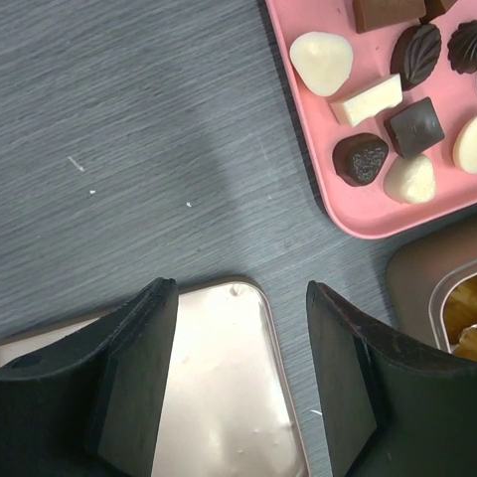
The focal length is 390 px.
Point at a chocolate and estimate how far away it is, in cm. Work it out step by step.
Pixel: (417, 49)
Endpoints: (395, 48), (436, 64)
Size in pixels = sqrt((436 - 395)**2 + (64 - 48)**2) = 44 px
Actual size ~ 2.4 cm
Depth = focal length * actual size / size in pixels = 390 * 2.4 / 44 = 21.3 cm
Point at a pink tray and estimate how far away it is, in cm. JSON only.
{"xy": [362, 211], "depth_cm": 25.0}
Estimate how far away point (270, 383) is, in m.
0.27
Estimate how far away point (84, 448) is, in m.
0.07
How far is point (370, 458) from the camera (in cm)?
7.8
